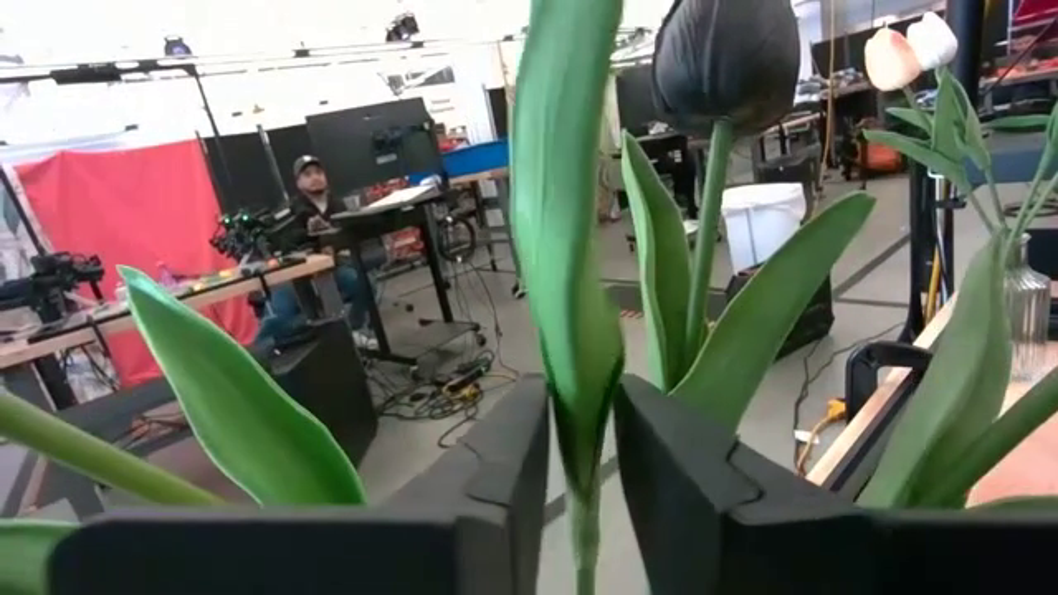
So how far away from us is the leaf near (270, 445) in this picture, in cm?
9.2 cm

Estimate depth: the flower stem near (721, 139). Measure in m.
0.133 m

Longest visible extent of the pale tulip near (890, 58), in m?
0.047 m

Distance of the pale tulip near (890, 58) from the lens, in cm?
41.8 cm

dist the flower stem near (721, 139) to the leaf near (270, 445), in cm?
12.0 cm

